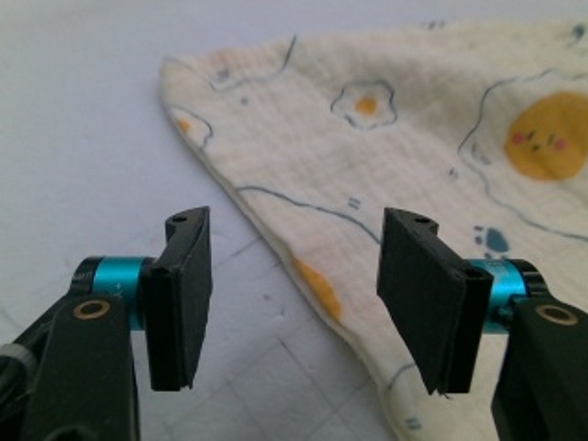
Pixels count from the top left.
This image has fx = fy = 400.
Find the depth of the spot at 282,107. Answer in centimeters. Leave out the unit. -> 18.5
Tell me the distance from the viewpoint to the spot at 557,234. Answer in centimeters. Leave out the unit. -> 16.8
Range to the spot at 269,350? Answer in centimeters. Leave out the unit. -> 12.0
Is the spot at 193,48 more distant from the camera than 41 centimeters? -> no
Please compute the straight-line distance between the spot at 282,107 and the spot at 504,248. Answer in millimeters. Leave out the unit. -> 109
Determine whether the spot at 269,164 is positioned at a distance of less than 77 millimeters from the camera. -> no
